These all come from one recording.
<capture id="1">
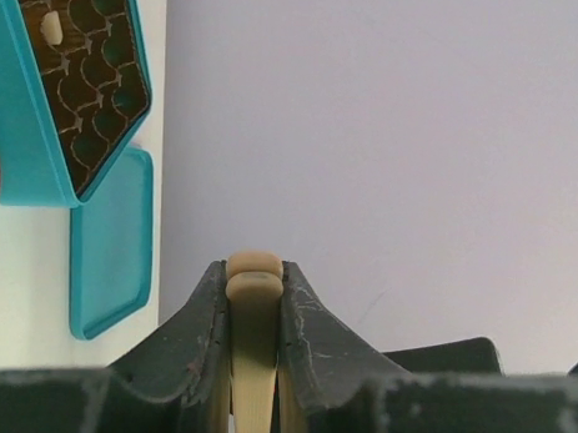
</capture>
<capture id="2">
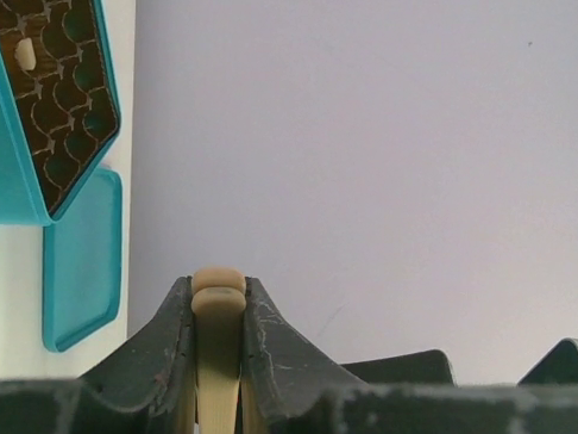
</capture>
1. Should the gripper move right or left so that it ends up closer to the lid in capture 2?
left
